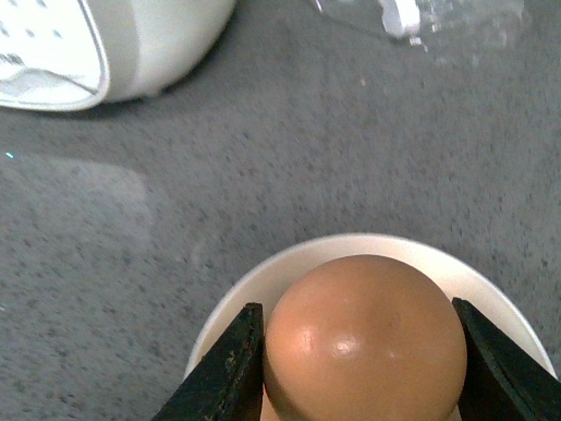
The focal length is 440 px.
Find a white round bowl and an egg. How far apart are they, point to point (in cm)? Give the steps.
White round bowl: at (263, 285), depth ≈ 15.7 cm
Egg: at (365, 339), depth ≈ 8.0 cm
Difference across the image ≈ 2.8 cm
Depth difference = 15.7 - 8.0 = 7.7 cm
Straight-line distance = √(difference across the image² + depth difference²) = √(2.8² + 7.7²) = 8.2 cm
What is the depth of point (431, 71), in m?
0.313
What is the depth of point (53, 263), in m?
0.223
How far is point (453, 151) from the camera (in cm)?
26.2
